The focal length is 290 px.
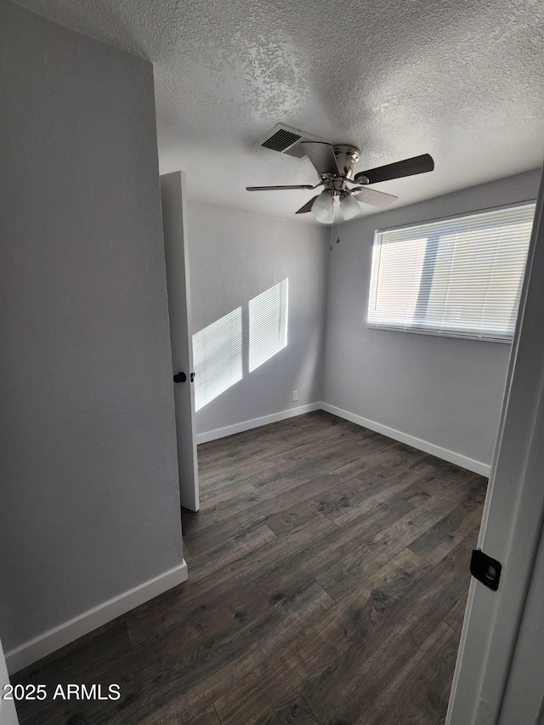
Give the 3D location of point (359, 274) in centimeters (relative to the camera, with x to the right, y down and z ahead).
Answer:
(102, -102, 339)

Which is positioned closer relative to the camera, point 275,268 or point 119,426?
point 119,426

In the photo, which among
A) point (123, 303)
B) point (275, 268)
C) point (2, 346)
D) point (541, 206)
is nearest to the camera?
point (541, 206)

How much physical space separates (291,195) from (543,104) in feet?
5.24

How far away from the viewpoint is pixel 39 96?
0.97m

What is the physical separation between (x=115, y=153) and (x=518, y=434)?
5.03ft

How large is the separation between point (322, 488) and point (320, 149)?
2327 mm

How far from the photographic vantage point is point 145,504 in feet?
4.67

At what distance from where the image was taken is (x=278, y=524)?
2.03 metres

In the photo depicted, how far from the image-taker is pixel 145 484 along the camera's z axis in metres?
1.41

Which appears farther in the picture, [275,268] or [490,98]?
[275,268]

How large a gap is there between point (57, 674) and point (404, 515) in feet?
6.82

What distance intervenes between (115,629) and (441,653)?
4.90 ft

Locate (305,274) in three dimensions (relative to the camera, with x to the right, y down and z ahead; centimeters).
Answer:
(41, -109, 357)

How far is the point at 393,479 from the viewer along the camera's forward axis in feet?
8.35

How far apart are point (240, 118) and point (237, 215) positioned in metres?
1.52

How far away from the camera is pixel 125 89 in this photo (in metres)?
1.12

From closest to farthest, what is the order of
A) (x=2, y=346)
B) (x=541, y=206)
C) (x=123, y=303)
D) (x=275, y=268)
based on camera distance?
1. (x=541, y=206)
2. (x=2, y=346)
3. (x=123, y=303)
4. (x=275, y=268)

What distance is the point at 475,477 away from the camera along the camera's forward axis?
8.49 feet

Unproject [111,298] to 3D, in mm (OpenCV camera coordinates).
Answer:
(-657, -261, 1191)

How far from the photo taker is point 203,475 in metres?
2.60

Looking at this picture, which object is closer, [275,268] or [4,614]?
[4,614]

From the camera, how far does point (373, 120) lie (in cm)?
150
